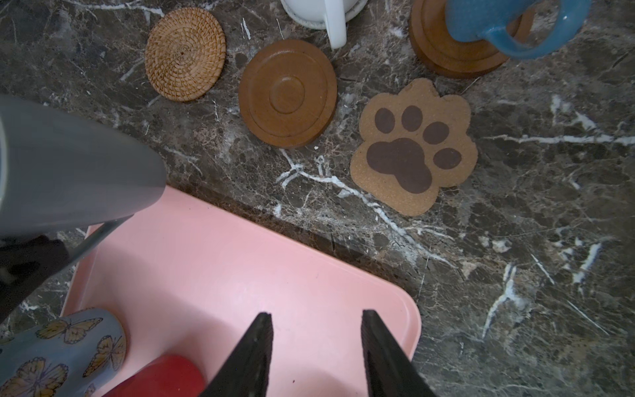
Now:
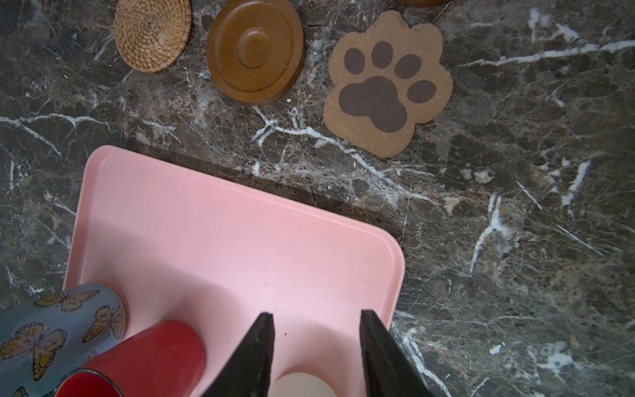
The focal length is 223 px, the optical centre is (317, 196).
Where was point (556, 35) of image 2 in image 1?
[575, 122]
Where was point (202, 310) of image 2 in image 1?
[208, 347]
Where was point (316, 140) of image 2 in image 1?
[340, 190]
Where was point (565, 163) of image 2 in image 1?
[577, 242]
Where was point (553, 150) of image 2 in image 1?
[567, 228]
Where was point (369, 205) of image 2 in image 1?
[388, 260]
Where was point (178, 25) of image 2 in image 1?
[211, 60]
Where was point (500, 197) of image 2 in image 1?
[515, 267]
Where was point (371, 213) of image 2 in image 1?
[389, 268]
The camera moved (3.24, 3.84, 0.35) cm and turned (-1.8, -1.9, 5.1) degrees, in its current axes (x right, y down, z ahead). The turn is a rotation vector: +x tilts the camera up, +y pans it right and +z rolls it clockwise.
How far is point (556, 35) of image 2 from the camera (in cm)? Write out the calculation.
Match in image 1: (575, 122)
Lens distortion: small, but non-square pixels can throw off triangulation
Depth by eye ≈ 19.1 cm
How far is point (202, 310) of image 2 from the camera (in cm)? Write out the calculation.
Match in image 1: (208, 347)
Lens distortion: small, but non-square pixels can throw off triangulation
Depth by eye ≈ 25.4 cm
